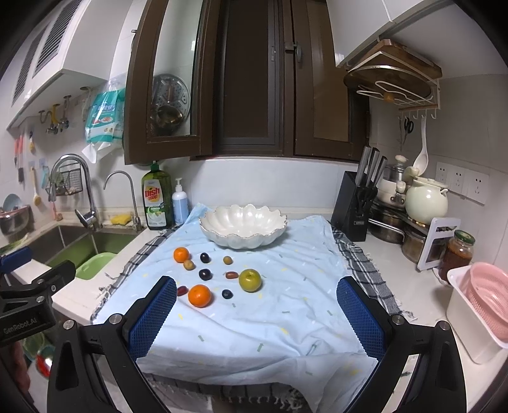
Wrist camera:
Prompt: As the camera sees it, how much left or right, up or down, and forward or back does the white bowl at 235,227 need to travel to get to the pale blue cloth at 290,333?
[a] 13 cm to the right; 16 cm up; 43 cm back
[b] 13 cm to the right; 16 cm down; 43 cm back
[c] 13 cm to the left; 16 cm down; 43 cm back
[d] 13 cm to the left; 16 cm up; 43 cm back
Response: [b]

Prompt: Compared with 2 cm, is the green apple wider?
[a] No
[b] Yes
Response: [b]

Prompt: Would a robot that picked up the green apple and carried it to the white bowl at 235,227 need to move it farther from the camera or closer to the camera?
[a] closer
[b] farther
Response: [b]

